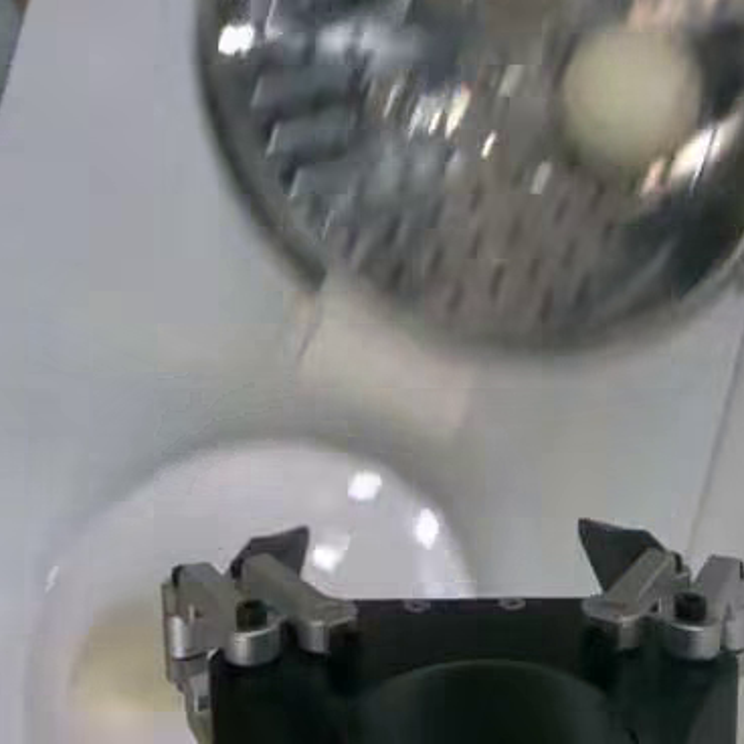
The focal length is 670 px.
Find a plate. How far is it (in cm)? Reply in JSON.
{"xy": [215, 510], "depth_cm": 45.7}
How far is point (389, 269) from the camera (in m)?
0.344
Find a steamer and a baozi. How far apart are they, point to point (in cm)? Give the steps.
Steamer: at (433, 225), depth: about 34.9 cm
Baozi: at (631, 81), depth: about 33.5 cm
Difference in the image plane: about 12.2 cm
Depth difference = 34.9 - 33.5 = 1.4 cm
Straight-line distance = sqrt(difference in the image plane^2 + depth difference^2) = sqrt(12.2^2 + 1.4^2) = 12.3 cm
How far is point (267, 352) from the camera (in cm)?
47.2
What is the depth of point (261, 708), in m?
0.135
